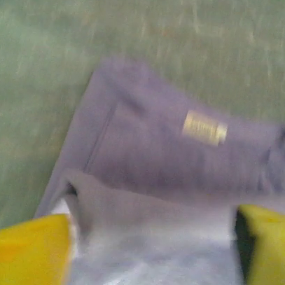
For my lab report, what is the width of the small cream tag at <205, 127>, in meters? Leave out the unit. 0.026
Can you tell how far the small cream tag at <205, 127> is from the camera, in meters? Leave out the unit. 0.258
